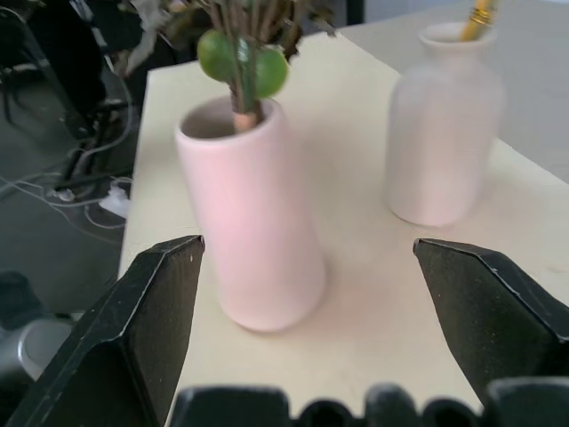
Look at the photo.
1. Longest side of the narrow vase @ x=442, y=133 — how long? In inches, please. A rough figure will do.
5 in
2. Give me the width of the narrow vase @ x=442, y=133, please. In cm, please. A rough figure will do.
8 cm
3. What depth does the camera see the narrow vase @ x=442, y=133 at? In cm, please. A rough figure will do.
24 cm
